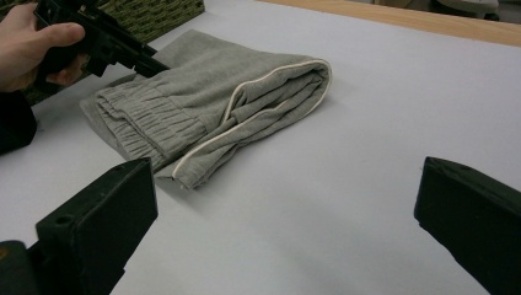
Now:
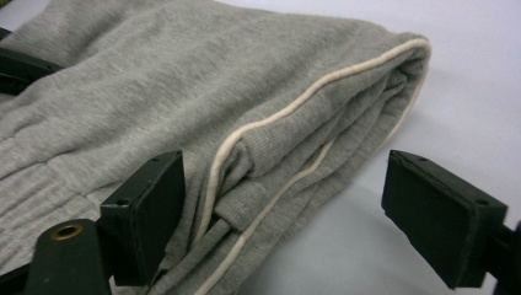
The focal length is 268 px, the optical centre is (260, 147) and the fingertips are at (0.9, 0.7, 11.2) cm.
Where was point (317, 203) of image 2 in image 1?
[276, 127]
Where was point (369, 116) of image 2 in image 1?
[303, 92]
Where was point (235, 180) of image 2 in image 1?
[240, 103]
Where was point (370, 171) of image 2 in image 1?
[305, 120]
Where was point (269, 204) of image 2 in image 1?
[252, 116]
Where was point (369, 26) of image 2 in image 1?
[308, 57]
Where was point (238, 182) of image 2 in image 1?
[241, 105]
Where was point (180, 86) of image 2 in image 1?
[225, 76]
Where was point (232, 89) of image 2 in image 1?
[247, 77]
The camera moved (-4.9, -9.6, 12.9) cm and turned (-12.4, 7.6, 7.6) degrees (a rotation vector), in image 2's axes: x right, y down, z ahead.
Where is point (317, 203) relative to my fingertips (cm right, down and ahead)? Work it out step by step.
Same point in image 1: (276, 127)
Lens distortion: small
Without the rotation = (276, 127) rotated by (12.4, -7.6, -7.6) degrees = (233, 67)
Disparity in y = 67 − 203 = -136 px
Pixels from centre = 67 − 147 = -80 px
Depth = (focal length × move down − pixels from centre × move ahead) ÷ disparity = (268 × (-9.6) − (-80) × 12.9) ÷ (-136) = (-2572.8 − (-1032)) ÷ (-136) = -1540.8 ÷ (-136) = 11.3 cm
Right of the camera = (x − centre x) × depth ÷ focal length = (317 − 260) × 11.3 ÷ 268 = 2.4 cm
Down from the camera = (y − centre y) × depth ÷ focal length = (203 − 147) × 11.3 ÷ 268 = 2.4 cm
From the fingertips = (right, down, depth) − fingertips = (2.4, 2.4, 11.3) − (0.9, 0.7, 11.2) = (1.5, 1.7, 0.1) cm
Between the fingers? maybe
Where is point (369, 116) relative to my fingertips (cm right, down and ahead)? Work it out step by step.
Same point in image 1: (303, 92)
Lens distortion: small
Without the rotation = (303, 92) rotated by (12.4, -7.6, -7.6) degrees = (257, 25)
Disparity in x = 257 − 369 = -112 px
Pixels from centre = 257 − 260 = -3 px
Depth = (focal length × move right − pixels from centre × move ahead) ÷ disparity = (268 × (-4.9) − (-3) × 12.9) ÷ (-112) = (-1313.2 − (-38.7)) ÷ (-112) = -1274.5 ÷ (-112) = 11.4 cm
Right of the camera = (x − centre x) × depth ÷ focal length = (369 − 260) × 11.4 ÷ 268 = 4.6 cm
Down from the camera = (y − centre y) × depth ÷ focal length = (116 − 147) × 11.4 ÷ 268 = -1.3 cm
From the fingertips = (right, down, depth) − fingertips = (4.6, -1.3, 11.4) − (0.9, 0.7, 11.2) = (3.7, -2.0, 0.2) cm
Between the fingers? no
